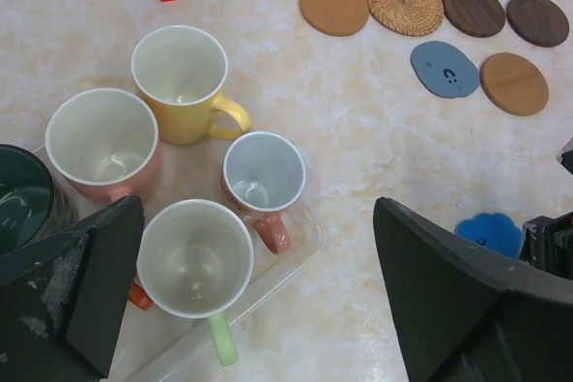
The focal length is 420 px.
If y grows downward from the top of the photo, does the yellow cup have a bigger y than the pink handle near (270,226)?
Answer:
No.
Measured horizontally, which side edge of the photo is a longer distance from the yellow cup: left or right?
Answer:
Right.
Moving rightward in the image from the pink handle near (270,226), is the gripper heading away from or toward the yellow cup?
Answer:
Away from.
In normalised coordinates running from -1 at the right edge to +1 at the left edge, is the grey-blue coaster near (445,70)'s horizontal coordinate negative or positive?
Answer:
Negative.
Which thirds line would the grey-blue coaster near (445,70) have to cross the centre of the frame to reach: left or right?
Answer:
Left.
